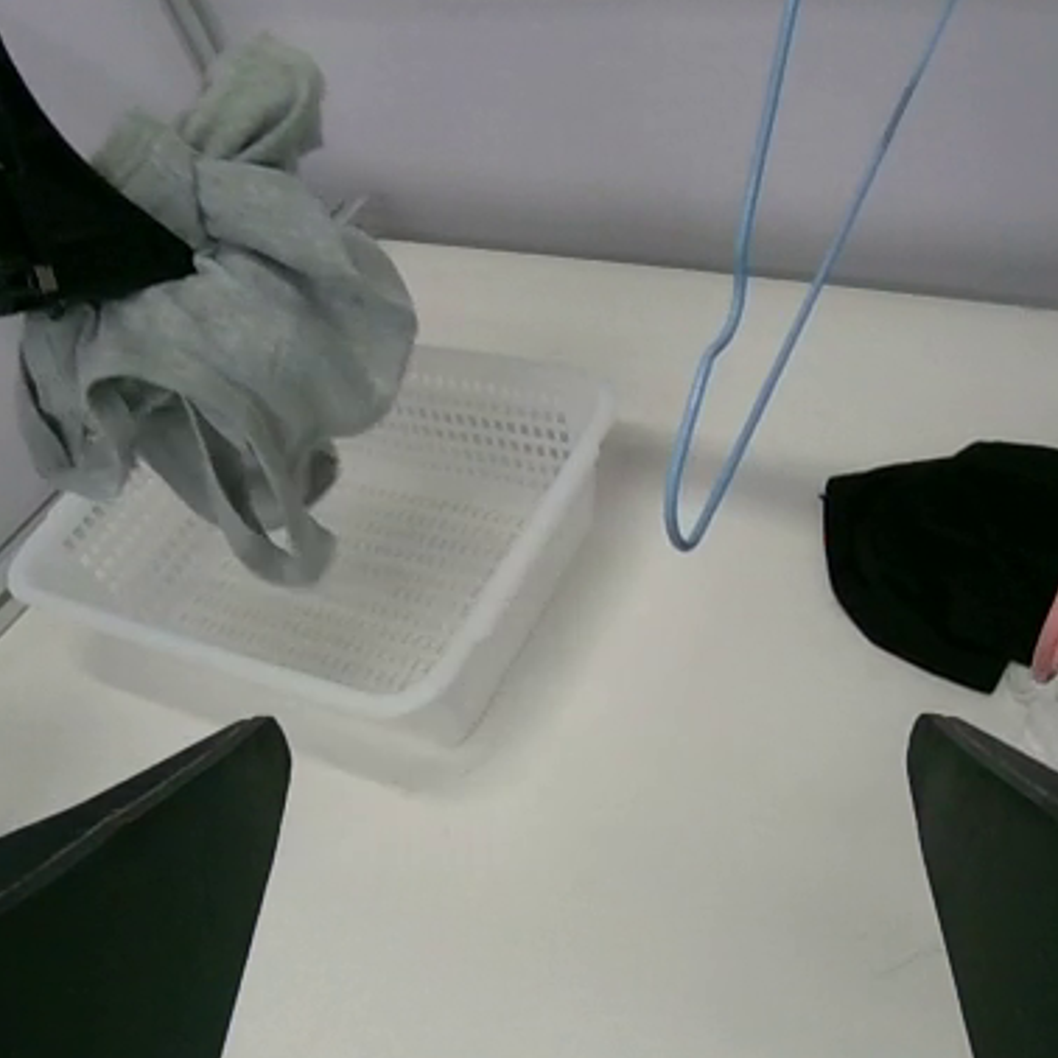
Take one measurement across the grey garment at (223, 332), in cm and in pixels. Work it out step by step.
Physical size ≈ 19.2 cm
Edges: (163, 478), (321, 98)
Size in the image = √((321 − 163)² + (478 − 98)²) = 412 px
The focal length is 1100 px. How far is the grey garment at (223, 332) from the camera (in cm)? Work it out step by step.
Depth = focal length × physical size ÷ size in the image = 1100 × 19.2 ÷ 412 = 51.3 cm
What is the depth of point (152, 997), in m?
0.109
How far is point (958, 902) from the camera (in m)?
0.134
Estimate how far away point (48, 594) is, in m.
0.671
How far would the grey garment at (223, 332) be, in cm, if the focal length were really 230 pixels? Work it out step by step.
Depth = focal length × physical size ÷ size in the image = 230 × 19.2 ÷ 412 = 10.7 cm
